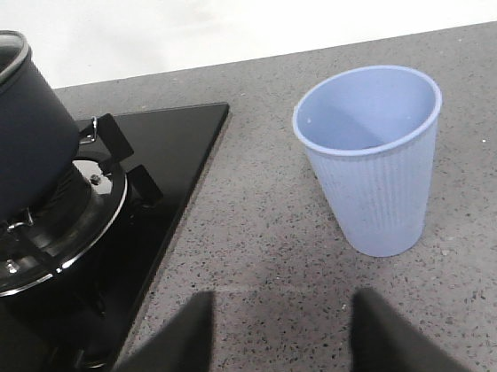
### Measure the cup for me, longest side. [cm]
12.0

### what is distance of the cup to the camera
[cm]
21.9

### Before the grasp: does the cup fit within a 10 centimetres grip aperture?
Yep

